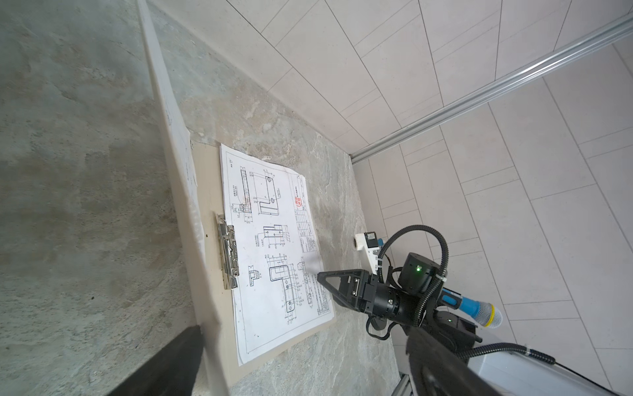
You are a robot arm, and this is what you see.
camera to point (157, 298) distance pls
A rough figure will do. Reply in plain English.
Relative to the camera, point (157, 298) sits at a depth of 23 cm.
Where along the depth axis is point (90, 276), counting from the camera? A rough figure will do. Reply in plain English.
The range from the camera to point (90, 276) is 20 cm.
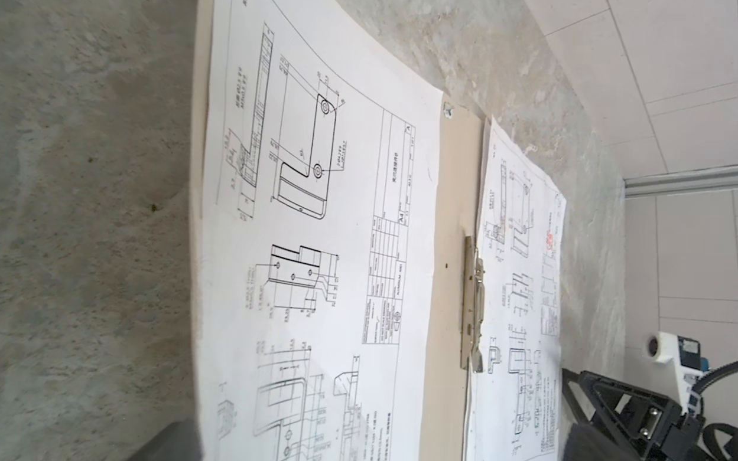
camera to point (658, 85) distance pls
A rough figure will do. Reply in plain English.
Relative to the camera, point (658, 85) sits at a depth of 58 cm.
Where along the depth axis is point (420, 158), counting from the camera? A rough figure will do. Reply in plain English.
The range from the camera to point (420, 158) is 29 cm.
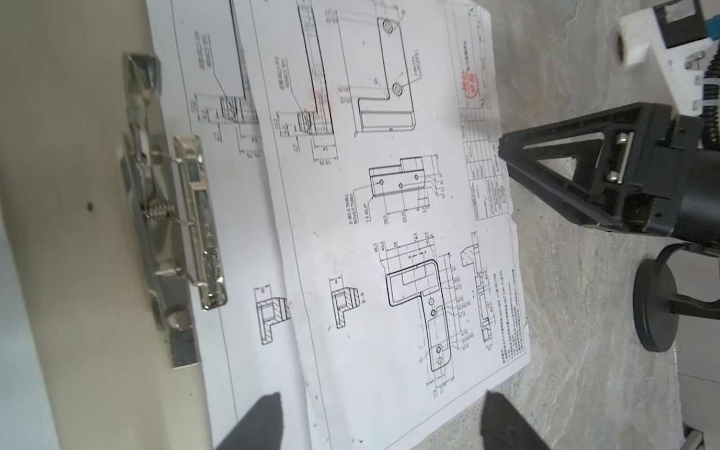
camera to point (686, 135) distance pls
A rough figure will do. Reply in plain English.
Relative to the camera, point (686, 135) sits at a depth of 19 cm.
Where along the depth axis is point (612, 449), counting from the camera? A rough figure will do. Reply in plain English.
The range from the camera to point (612, 449) is 38 cm.
